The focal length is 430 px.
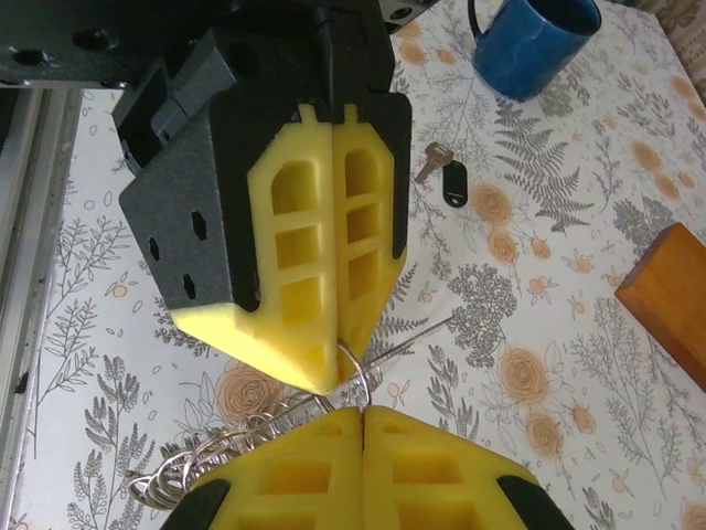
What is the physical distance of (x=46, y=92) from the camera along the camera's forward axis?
29.9cm

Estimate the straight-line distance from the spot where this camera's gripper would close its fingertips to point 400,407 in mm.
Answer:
196

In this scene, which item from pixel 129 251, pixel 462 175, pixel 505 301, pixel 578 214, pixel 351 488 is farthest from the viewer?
pixel 578 214

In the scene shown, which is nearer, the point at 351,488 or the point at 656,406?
the point at 351,488

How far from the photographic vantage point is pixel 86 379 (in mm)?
233

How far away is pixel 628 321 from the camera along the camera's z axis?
368 millimetres

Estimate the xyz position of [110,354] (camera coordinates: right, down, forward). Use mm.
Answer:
(-138, 51, 241)

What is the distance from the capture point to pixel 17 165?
0.887 ft

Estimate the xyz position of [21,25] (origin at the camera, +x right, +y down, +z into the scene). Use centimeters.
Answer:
(-5.0, -3.6, 6.4)

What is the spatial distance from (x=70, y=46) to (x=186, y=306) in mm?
51

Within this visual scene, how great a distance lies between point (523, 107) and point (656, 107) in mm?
216

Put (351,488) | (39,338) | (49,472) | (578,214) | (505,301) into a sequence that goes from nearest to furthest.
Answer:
(351,488) → (49,472) → (39,338) → (505,301) → (578,214)

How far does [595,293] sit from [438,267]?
150 mm

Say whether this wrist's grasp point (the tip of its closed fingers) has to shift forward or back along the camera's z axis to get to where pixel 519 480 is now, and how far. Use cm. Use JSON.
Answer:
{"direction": "back", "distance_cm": 3.1}

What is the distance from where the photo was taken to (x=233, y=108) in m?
0.07

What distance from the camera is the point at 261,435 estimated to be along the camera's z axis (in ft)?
0.81

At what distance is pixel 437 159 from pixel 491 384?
0.19 m

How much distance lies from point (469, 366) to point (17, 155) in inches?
13.04

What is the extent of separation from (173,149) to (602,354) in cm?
36.6

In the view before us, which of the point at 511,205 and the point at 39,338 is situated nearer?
the point at 39,338

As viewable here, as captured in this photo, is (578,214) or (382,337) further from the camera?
(578,214)

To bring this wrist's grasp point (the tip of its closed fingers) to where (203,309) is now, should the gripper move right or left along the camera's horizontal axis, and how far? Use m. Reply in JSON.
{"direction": "left", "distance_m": 0.032}

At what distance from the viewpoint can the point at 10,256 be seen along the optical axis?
24.6 cm

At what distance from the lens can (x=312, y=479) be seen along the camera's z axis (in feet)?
0.24

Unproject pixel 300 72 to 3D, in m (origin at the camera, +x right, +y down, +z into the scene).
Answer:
(-0.011, -0.036, 0.081)

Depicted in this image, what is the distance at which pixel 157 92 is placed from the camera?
0.09 m

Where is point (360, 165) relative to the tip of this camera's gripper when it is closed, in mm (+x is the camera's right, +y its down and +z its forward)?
(0, -58, 3)
